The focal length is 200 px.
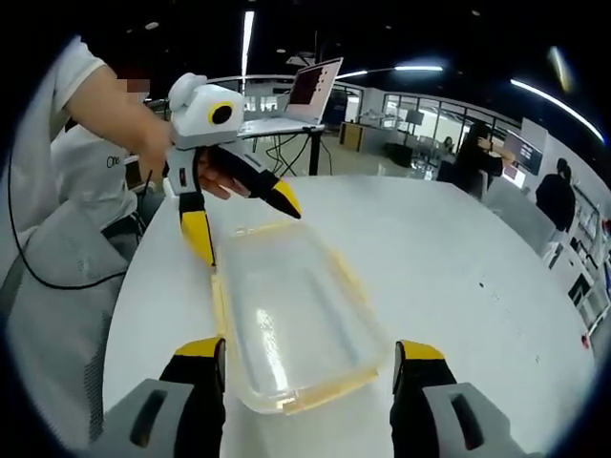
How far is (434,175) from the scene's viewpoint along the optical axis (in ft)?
11.533

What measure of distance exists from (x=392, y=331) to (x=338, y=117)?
5957 millimetres

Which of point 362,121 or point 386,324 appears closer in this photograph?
point 386,324

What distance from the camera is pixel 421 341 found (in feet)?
0.626

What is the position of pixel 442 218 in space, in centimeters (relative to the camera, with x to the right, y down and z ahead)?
(36.0, -6.7, 44.4)

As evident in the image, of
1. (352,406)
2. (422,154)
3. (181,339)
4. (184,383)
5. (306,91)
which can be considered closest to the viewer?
(184,383)

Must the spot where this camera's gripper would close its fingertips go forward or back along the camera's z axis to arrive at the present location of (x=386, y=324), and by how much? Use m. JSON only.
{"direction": "forward", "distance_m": 0.084}

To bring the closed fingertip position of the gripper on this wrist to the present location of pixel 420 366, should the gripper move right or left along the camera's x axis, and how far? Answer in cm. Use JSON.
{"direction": "right", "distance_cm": 4.1}

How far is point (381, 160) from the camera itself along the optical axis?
407.2cm

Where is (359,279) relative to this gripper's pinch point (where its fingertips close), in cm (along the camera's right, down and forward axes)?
(6.0, -0.8, 13.8)

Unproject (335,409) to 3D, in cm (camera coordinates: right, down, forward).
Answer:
(2.6, 15.0, 13.5)

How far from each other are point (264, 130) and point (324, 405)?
597 millimetres

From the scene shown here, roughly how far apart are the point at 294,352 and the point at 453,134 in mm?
5572

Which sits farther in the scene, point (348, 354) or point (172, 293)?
point (172, 293)

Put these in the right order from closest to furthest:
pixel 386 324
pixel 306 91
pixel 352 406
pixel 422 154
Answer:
pixel 352 406, pixel 386 324, pixel 306 91, pixel 422 154

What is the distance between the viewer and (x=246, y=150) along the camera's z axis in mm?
219

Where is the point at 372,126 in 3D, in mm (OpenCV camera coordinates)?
(1647, -2950, 4216)

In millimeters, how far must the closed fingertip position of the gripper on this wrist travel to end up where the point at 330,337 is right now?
67

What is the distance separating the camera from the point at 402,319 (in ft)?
0.711

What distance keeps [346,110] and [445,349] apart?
20.121 ft

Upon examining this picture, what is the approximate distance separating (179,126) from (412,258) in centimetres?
37.8

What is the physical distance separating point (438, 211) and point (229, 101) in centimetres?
56.2

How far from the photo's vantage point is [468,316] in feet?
0.699

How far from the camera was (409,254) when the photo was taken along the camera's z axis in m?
0.319

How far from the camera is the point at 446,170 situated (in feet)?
9.578

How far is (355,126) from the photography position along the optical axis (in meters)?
4.031
